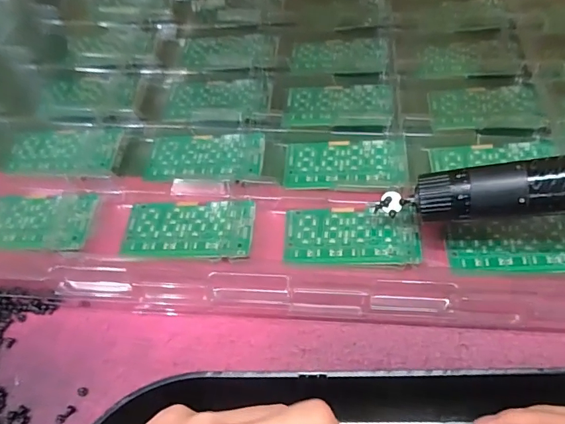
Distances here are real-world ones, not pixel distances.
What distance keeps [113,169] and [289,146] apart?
14.1 cm

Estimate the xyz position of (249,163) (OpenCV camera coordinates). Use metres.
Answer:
(-0.026, -0.036, 0.356)

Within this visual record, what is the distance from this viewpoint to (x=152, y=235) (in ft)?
1.075

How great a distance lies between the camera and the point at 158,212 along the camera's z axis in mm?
339

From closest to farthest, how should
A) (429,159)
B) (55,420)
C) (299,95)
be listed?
(55,420) → (429,159) → (299,95)

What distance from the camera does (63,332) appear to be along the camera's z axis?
289 millimetres

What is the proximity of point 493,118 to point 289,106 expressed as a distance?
0.173 m

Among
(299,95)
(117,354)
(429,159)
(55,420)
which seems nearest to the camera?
(55,420)

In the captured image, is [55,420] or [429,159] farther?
[429,159]

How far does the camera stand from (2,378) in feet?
0.896

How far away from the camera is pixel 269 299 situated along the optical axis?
292mm

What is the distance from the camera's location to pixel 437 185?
28.0 cm

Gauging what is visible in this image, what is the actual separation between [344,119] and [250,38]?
14.1cm

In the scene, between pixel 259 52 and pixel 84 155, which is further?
pixel 259 52

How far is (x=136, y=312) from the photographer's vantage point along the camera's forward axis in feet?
0.977

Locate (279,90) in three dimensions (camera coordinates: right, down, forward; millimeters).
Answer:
(-2, -107, 412)

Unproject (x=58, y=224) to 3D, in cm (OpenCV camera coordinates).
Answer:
(-15.9, 1.0, 32.3)

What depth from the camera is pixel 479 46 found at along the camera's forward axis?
441 mm

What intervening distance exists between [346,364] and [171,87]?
0.293 meters

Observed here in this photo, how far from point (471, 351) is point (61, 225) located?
29.0 cm

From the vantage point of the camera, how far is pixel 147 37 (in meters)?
0.457

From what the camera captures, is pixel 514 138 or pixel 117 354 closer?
pixel 117 354

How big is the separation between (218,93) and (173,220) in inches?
5.52
